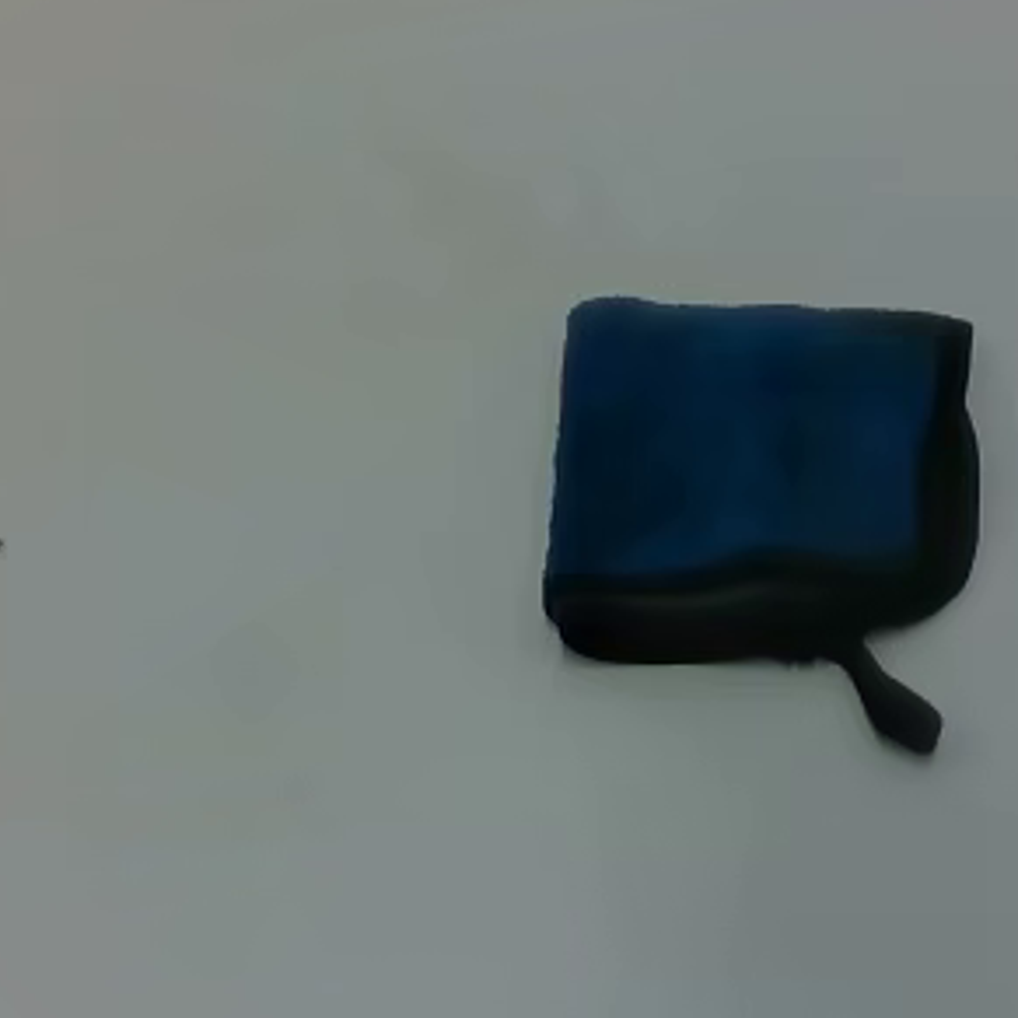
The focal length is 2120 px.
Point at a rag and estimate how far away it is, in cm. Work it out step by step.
Position in the image: (764, 477)
Edge pixels: (550, 501), (978, 538)
Apparent size = sqrt((978 - 550)^2 + (538 - 501)^2) = 430 px
Real size ≈ 11.4 cm
Depth = focal length * real size / apparent size = 2120 * 11.4 / 430 = 56.2 cm
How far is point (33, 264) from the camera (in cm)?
64.5
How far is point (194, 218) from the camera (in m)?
0.652
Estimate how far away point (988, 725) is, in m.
0.547
